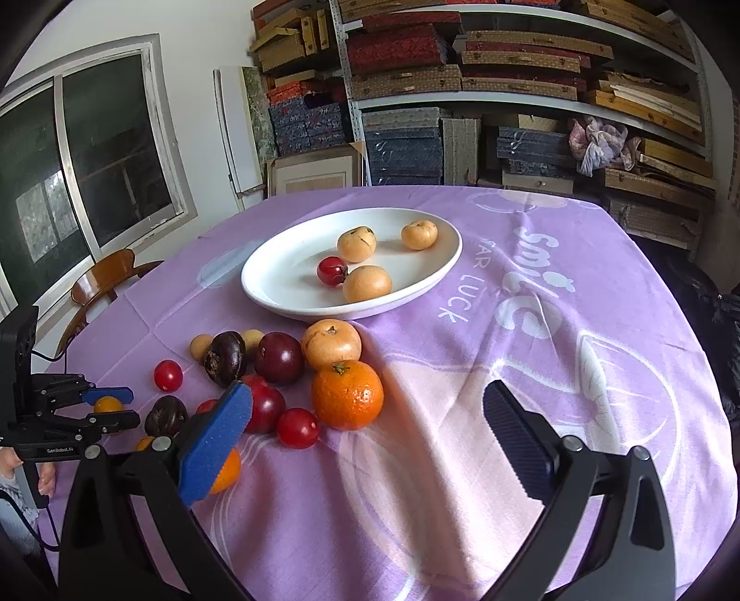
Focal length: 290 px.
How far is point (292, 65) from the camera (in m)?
1.241
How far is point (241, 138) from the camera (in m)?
1.373
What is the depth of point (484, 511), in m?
0.115
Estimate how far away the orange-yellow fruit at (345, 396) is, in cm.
17.7
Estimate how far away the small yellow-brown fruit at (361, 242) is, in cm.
34.8
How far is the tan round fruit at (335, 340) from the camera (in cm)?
21.1
